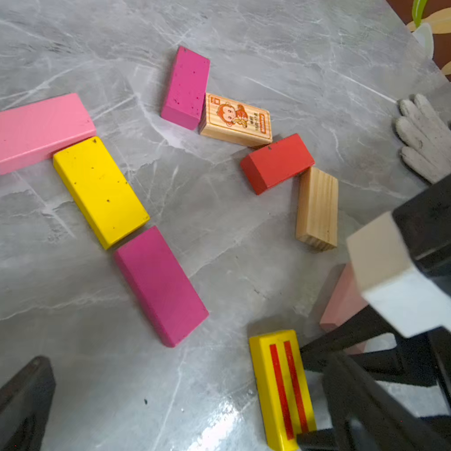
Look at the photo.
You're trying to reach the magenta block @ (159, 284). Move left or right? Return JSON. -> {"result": "left"}
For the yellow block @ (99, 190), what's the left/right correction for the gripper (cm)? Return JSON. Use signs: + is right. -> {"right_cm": -5.2}
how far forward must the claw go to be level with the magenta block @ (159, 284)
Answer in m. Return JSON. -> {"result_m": 0.072}
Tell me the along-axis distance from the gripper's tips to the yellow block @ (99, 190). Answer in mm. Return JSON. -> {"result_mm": 99}
